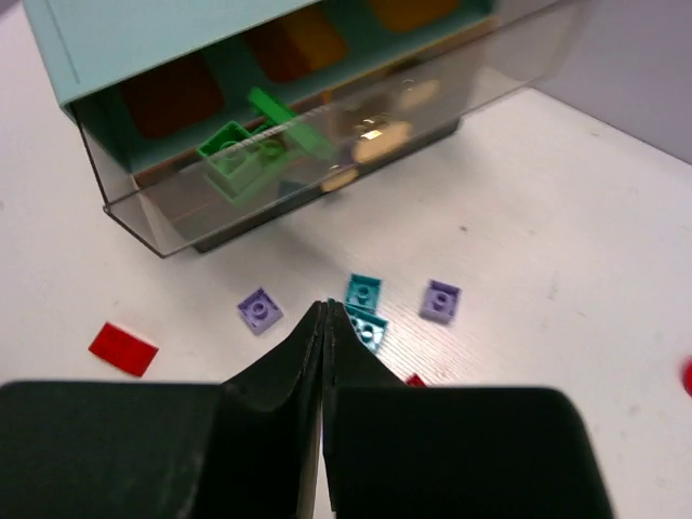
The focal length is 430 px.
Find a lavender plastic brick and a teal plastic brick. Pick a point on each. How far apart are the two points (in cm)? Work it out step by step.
Lavender plastic brick: pixel (261, 313), depth ~ 41.0 cm
Teal plastic brick: pixel (363, 289), depth ~ 42.1 cm
Offset in the image plane ~ 10.2 cm
Depth offset = 42.1 - 41.0 = 1.1 cm
Straight-line distance = sqrt(offset in the image plane**2 + depth offset**2) = sqrt(10.2**2 + 1.1**2) = 10.3 cm
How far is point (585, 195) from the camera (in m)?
0.472
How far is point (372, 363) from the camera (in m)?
0.091
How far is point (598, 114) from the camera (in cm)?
50.1
